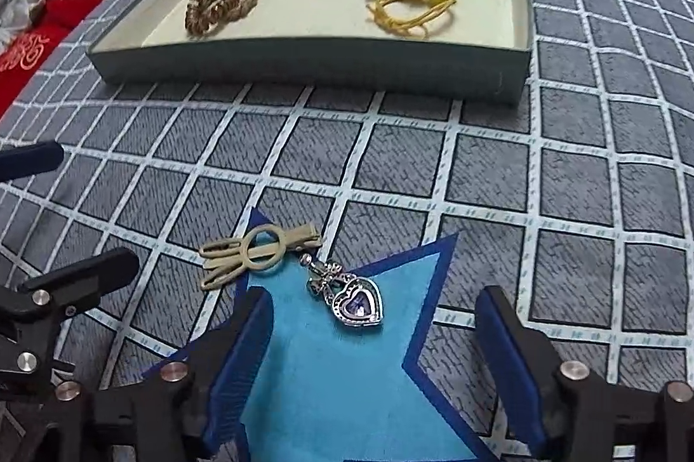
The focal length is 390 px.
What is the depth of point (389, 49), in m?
0.167
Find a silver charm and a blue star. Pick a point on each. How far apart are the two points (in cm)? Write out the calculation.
Silver charm: pixel (352, 299), depth ≈ 13.6 cm
Blue star: pixel (342, 402), depth ≈ 12.0 cm
Difference across the image ≈ 3.4 cm
Depth difference = 13.6 − 12.0 = 1.6 cm
Distance = √(difference across the image² + depth difference²) = √(3.4² + 1.6²) = 3.8 cm
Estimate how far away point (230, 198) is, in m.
0.171
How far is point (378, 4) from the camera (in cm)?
22.1
